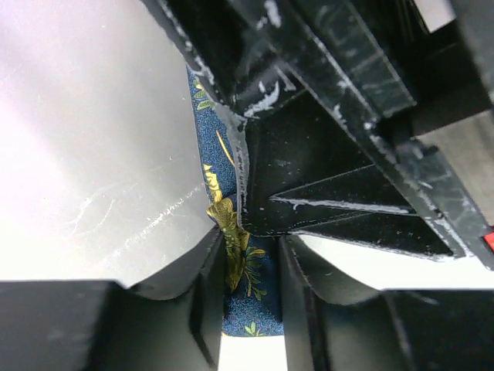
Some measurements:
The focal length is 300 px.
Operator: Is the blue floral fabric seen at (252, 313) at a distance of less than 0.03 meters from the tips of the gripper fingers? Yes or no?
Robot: No
